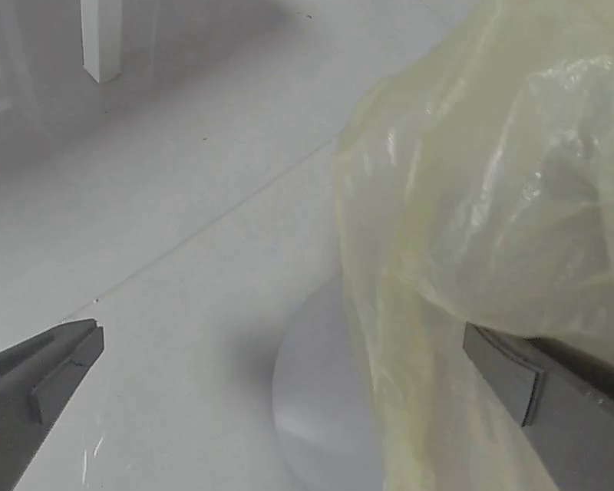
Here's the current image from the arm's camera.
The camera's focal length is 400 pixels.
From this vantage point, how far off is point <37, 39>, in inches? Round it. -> About 12 inches from the camera.
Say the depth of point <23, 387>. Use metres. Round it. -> Maybe 0.07 metres.
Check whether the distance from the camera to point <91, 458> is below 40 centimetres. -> yep
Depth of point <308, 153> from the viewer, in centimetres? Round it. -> Approximately 38 centimetres.
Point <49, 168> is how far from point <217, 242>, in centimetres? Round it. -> The distance is about 15 centimetres.
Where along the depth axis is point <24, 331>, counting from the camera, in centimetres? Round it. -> About 24 centimetres.
